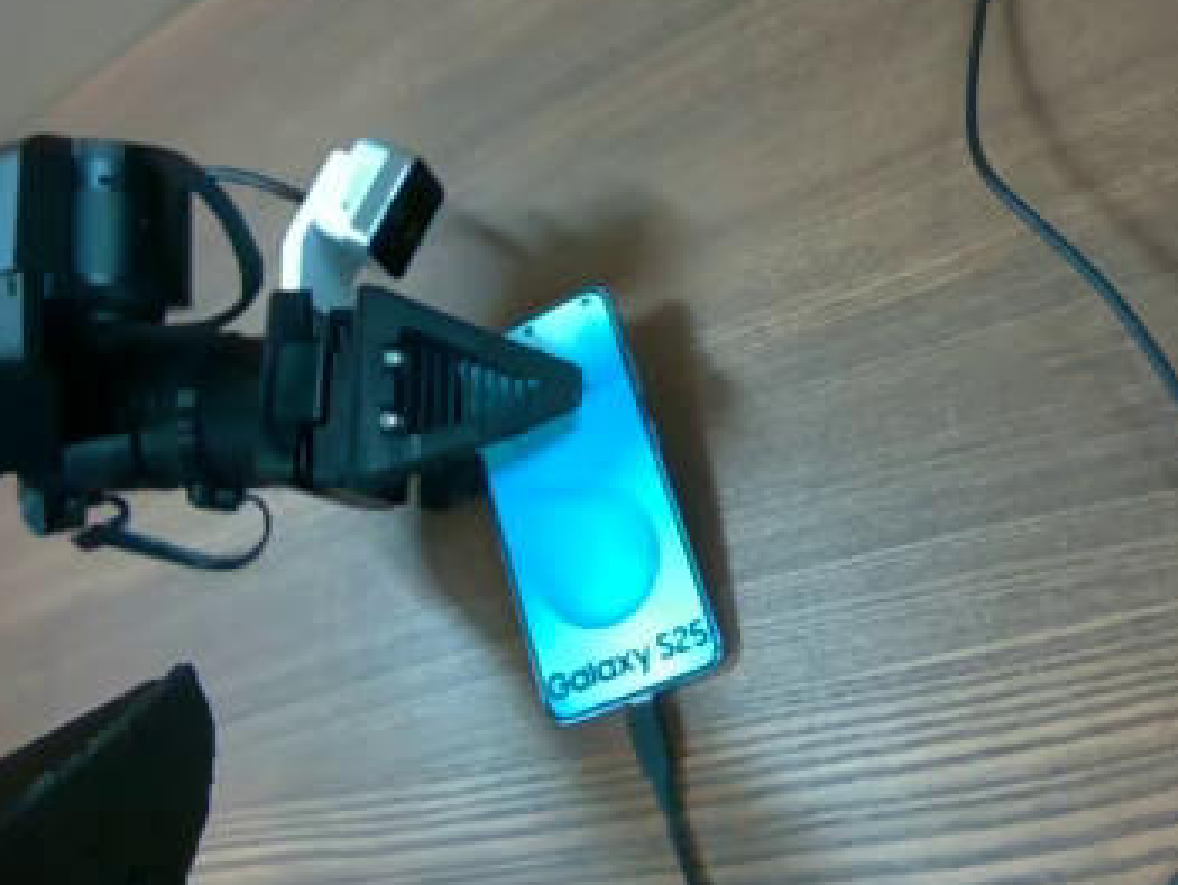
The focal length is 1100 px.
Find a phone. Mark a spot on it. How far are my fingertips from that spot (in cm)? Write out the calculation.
Where the fingertips would meet: pixel (730, 738), depth ≈ 9.5 cm
Phone: pixel (620, 627), depth ≈ 36.8 cm
Forward = object depth - fingertip depth = 36.8 - 9.5 = 27.3 cm
Right of the fingertips ≈ -3.8 cm
Down from the fingertips ≈ 6.3 cm
Distance = sqrt(forward^2 + right^2 + down^2) = sqrt(27.3^2 + (-3.8)^2 + 6.3^2) = 28.3 cm
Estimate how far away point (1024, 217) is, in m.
0.360
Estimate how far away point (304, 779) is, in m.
0.449
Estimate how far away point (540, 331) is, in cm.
40.7
